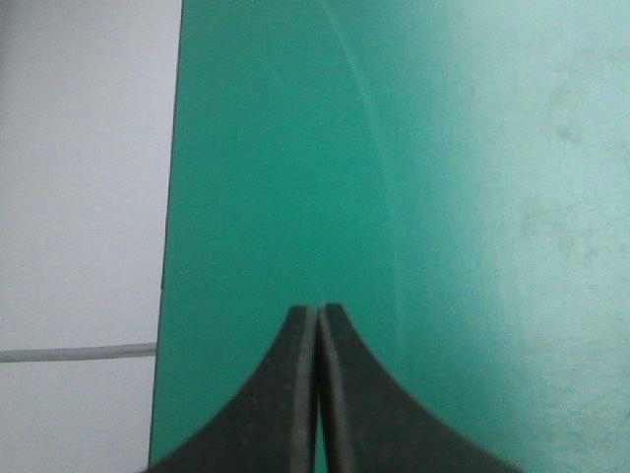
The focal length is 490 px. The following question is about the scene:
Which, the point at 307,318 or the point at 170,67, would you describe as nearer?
the point at 307,318

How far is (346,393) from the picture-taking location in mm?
78

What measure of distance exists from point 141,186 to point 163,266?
3.17 inches

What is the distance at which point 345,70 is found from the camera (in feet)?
1.340

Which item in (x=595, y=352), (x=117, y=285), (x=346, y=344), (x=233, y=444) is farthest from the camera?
(x=117, y=285)

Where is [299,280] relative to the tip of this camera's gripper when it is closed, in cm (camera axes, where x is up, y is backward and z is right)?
(-2.1, -25.3, -1.0)

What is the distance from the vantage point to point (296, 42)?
1.419ft

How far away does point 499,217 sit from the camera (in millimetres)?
337

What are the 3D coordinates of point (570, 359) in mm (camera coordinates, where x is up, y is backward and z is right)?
(-90, -301, 159)

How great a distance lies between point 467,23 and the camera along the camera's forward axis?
1.256 feet

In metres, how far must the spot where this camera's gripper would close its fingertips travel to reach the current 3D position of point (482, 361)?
0.235

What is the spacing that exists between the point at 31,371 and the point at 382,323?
0.316 metres

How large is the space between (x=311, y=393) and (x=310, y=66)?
0.369 meters

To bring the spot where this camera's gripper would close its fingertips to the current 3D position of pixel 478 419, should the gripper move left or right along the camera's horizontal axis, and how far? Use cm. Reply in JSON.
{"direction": "right", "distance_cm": 10.4}

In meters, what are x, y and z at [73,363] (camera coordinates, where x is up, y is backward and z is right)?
(-0.129, -0.421, -0.204)

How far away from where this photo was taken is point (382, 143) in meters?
0.380

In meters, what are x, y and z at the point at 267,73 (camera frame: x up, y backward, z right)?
(0.124, -0.434, -0.039)

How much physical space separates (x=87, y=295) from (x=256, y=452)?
42.0 cm

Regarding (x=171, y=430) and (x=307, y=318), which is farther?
(x=171, y=430)

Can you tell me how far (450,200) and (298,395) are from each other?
0.965 ft

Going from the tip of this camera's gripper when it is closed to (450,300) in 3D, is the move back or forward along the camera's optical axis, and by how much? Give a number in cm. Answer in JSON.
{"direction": "forward", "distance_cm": 21.3}

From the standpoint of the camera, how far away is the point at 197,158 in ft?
1.432

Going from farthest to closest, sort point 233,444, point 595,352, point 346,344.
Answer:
point 595,352 > point 346,344 > point 233,444

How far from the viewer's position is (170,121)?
45.7 centimetres

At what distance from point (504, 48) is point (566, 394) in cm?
24.3

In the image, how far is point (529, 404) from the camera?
0.303m

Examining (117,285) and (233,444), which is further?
(117,285)
